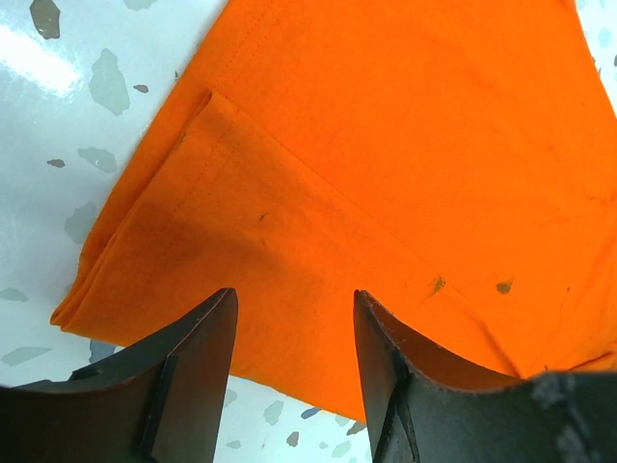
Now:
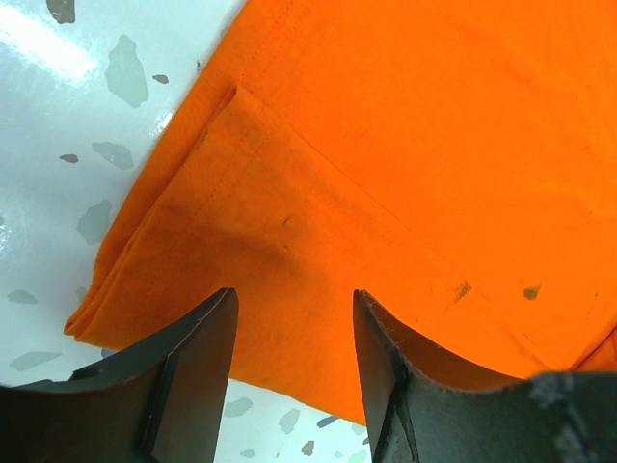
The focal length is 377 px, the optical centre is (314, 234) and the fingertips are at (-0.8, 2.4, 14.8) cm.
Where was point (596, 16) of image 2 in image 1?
[551, 26]
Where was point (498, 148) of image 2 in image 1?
[465, 148]
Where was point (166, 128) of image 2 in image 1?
[146, 133]
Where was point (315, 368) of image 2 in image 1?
[295, 360]
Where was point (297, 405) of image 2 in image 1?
[280, 397]
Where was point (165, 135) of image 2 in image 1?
[145, 139]
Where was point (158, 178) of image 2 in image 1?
[139, 179]
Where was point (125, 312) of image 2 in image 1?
[109, 303]
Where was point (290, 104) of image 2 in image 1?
[264, 108]
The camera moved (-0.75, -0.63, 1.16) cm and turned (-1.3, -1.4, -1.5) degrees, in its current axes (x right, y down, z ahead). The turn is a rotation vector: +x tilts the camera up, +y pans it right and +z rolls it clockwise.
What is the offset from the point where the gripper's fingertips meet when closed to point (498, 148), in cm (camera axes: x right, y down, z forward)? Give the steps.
Same point in image 1: (465, 148)
Lens distortion: small, but the point shifts too little to triangulate reliably
Estimated depth ≈ 22.8 cm
Right of the camera = (x − centre x) × depth / focal length = (498 − 314) × 22.8 / 377 = 11.1 cm
Down from the camera = (y − centre y) × depth / focal length = (148 − 234) × 22.8 / 377 = -5.2 cm
Offset = (right, down, depth) − fingertips = (11.1, -5.2, 22.8) − (-0.8, 2.4, 14.8) = (11.9, -7.6, 8.0) cm
Would closing now pinch that exact spot? no
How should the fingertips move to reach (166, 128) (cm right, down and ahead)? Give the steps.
Same point in image 1: (146, 133)
Lens distortion: small
With the camera's turn undone = (146, 133) rotated by (1.3, 1.4, 1.5) degrees = (159, 121)
Disparity in x = 159 − 166 = -7 px, too small to triangulate
Estimated depth ≈ 13.9 cm
Right of the camera = (x − centre x) × depth / focal length = (166 − 314) × 13.9 / 377 = -5.5 cm
Down from the camera = (y − centre y) × depth / focal length = (128 − 234) × 13.9 / 377 = -3.9 cm
Offset = (right, down, depth) − fingertips = (-5.5, -3.9, 13.9) − (-0.8, 2.4, 14.8) = (-4.7, -6.3, -0.9) cm
Would closing now pinch that exact spot? no
